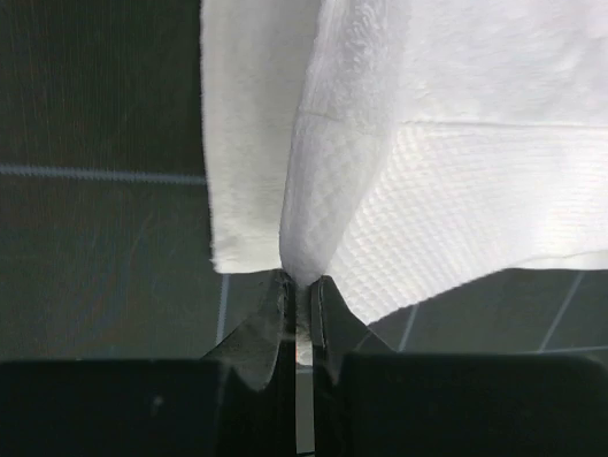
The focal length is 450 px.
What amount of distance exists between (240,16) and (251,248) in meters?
0.092

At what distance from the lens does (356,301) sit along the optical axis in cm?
19.2

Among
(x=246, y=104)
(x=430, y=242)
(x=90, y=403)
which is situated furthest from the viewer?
(x=430, y=242)

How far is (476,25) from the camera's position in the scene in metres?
0.158

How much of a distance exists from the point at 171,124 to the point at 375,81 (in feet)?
0.247

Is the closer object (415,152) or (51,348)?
(415,152)

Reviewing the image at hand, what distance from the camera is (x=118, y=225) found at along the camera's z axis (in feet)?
0.593

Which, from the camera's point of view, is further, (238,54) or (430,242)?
(430,242)

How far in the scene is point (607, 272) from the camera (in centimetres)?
27.3

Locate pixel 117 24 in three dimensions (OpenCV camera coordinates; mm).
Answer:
(-61, -66, 148)

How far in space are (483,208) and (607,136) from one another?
0.210 feet

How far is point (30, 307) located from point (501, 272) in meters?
0.233

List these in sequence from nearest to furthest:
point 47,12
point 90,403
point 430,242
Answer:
1. point 90,403
2. point 47,12
3. point 430,242

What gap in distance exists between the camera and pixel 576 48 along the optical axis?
171 mm

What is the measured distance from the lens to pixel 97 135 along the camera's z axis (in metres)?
0.163

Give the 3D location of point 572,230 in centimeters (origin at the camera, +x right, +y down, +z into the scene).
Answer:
(13.2, 0.1, 21.7)

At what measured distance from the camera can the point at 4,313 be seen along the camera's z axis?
187mm

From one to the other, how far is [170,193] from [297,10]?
83 millimetres

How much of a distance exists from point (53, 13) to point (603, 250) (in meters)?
0.267

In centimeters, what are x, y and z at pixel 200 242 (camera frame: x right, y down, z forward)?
(-4.4, 0.6, 19.4)

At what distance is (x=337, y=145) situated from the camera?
152 mm

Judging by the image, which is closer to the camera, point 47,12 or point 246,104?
point 47,12

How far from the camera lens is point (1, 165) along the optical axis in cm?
16.0
